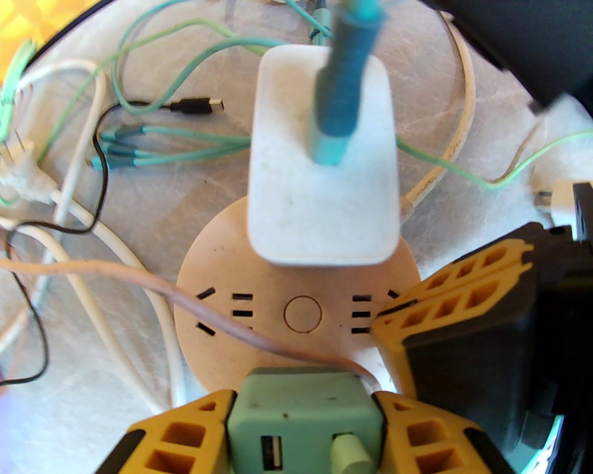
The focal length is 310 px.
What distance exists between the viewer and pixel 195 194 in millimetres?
146

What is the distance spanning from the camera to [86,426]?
132 mm

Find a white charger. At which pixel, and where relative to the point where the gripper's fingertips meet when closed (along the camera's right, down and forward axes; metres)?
[324, 186], offset (0.011, -0.058, -0.031)

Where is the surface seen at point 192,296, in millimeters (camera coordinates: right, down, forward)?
(-39, 18, 110)

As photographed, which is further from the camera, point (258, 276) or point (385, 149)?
point (258, 276)

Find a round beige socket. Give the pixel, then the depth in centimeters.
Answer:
[301,319], 11.4 centimeters

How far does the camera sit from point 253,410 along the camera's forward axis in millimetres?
67

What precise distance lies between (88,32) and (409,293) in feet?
0.930

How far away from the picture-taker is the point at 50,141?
14.1cm

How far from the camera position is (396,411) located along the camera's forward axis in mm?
73

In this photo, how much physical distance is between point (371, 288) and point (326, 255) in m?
0.062

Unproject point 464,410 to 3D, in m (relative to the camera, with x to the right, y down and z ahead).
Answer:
(0.044, 0.042, 0.063)

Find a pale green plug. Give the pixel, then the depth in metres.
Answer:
[302,411], 0.067 metres

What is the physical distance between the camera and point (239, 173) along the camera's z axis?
0.484ft

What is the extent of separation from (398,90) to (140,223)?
0.523ft

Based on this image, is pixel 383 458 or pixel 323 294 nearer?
pixel 383 458

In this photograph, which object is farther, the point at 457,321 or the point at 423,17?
the point at 423,17

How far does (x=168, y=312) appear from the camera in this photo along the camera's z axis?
0.139m

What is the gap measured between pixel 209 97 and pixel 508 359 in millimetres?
161

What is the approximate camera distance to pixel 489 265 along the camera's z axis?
3.22 inches
